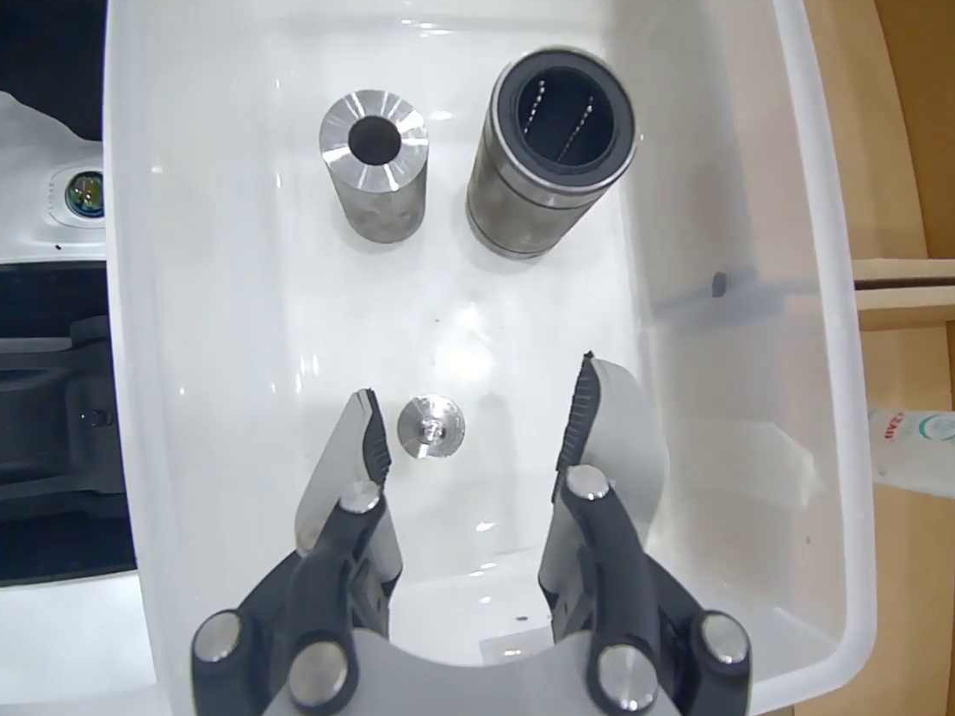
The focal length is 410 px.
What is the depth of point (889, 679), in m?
0.24
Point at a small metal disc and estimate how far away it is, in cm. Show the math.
Pixel: (430, 427)
Endpoints: (397, 428), (464, 424)
Apparent span = sqrt((464 - 397)^2 + (428 - 424)^2) = 67 px
Physical span ≈ 3.1 cm
Depth = focal length * physical span / apparent span = 410 * 3.1 / 67 = 19.0 cm
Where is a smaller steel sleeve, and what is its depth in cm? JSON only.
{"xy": [375, 164], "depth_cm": 15.0}
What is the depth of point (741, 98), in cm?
13.6
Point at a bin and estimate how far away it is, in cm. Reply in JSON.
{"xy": [728, 383], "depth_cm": 16.0}
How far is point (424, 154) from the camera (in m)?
0.14
